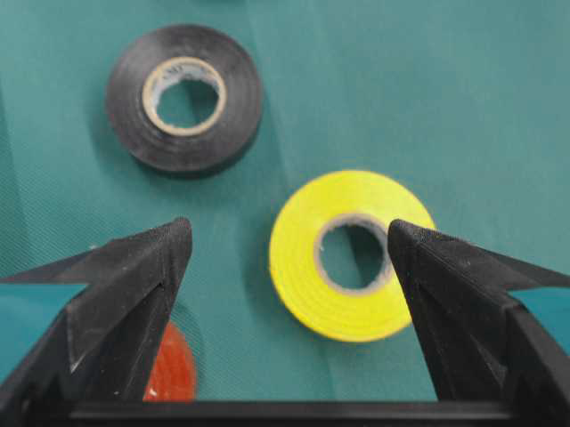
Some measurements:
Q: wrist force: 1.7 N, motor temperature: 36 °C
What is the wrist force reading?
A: 1.7 N
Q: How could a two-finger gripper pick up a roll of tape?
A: Put one finger in the hole and the other outside, then close gently on the ring wall.
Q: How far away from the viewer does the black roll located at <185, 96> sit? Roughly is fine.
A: ~27 centimetres
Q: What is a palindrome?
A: It is a word or phrase that reads the same forwards and backwards, such as "level".
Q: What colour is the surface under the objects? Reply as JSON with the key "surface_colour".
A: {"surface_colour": "teal green"}
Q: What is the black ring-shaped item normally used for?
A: It looks like a roll of electrical tape, which is normally used to insulate wires.
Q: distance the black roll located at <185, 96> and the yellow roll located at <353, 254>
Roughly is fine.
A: ~11 centimetres
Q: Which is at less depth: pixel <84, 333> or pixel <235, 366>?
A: pixel <84, 333>
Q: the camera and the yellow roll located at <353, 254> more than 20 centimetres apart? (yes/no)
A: yes
